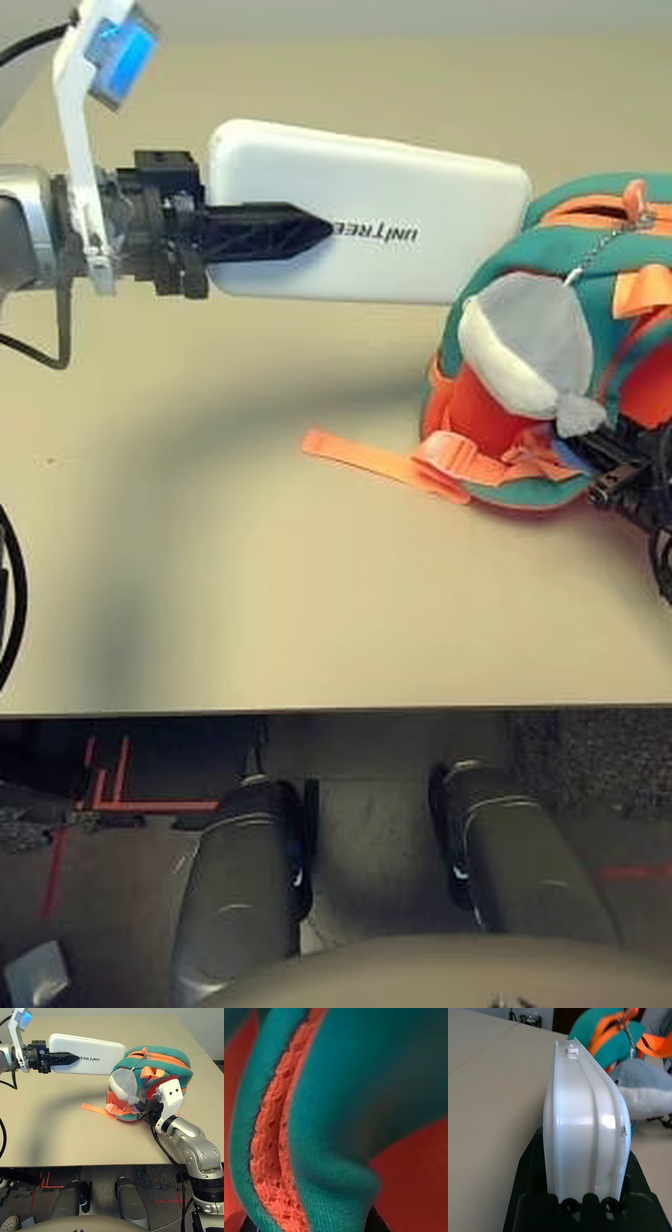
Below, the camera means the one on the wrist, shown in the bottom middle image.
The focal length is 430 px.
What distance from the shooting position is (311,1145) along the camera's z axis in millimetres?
80

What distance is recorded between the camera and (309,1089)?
0.252ft

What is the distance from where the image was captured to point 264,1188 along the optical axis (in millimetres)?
84

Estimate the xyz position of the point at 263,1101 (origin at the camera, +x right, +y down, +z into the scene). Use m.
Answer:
(-0.013, -0.003, 0.077)

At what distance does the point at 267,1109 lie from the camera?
0.255 ft

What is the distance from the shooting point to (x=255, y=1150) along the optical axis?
0.264 feet

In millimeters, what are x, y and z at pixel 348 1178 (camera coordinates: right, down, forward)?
(2, 11, 84)

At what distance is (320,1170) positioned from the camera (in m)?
0.081

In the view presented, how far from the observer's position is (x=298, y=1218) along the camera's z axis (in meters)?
0.085

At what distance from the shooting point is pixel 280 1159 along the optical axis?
83 mm

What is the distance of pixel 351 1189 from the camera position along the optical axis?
3.33 inches
